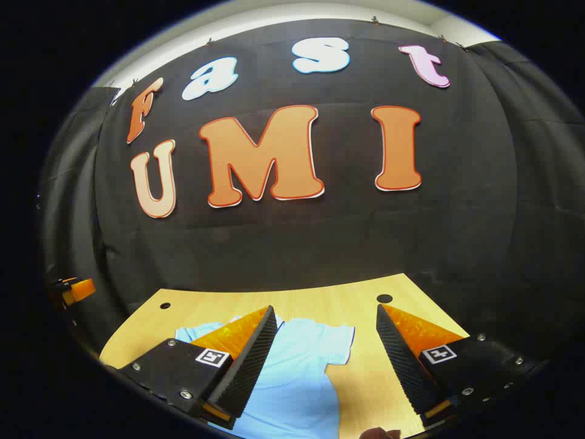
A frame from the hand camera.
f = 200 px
Operator: The point at (x=322, y=299) farther than the point at (x=317, y=313) by? In centimetres, please.
Robot: It's 8.2 cm farther away.
Operator: Quick one: depth of the point at (x=273, y=253)? In centimetres, please.
Robot: That's 66.6 cm.
Operator: How much more depth does the point at (x=258, y=164) have than the point at (x=292, y=370)? In centimetres, please.
Robot: Looks like 24.6 cm.
Operator: Along the viewing direction, how far away is the point at (x=314, y=247)? In centimetres, please.
Robot: It's 64.7 cm away.
Operator: Give me the range from the camera to the point at (x=312, y=173). In centimetres, please.
Robot: Roughly 55.9 cm from the viewpoint.
Operator: Tell me the distance between the point at (x=312, y=173) and the point at (x=273, y=253). In centimetres, please.
Robot: About 33.0 cm apart.
Operator: How far do you reckon the point at (x=292, y=370) is from the point at (x=322, y=299)? In centimetres, please.
Robot: Somewhere around 33.0 cm.
